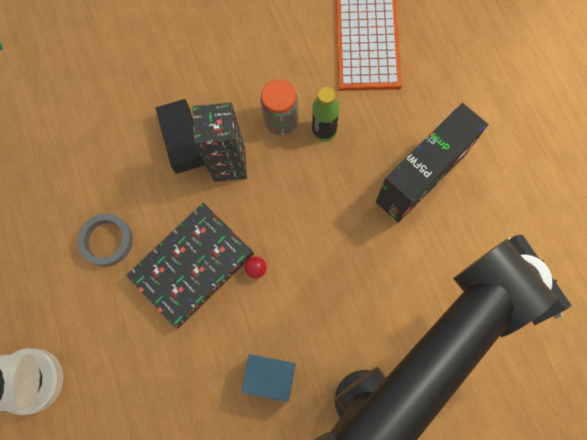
The actual distance between the spot at pixel <352, 84> and the box seen at <430, 161> is close to 28.7 cm.
From the lens, the box seen at <430, 161> is about 95.9 cm away.
Along the camera's viewing axis, the spot at pixel <223, 224> is 105.9 cm out.
Measured from the camera, the bottle seen at <325, 115> is 102.0 cm away.
The segment joining the bottle seen at <325, 115> and the spot at pixel <494, 407> has a length of 61.2 cm.
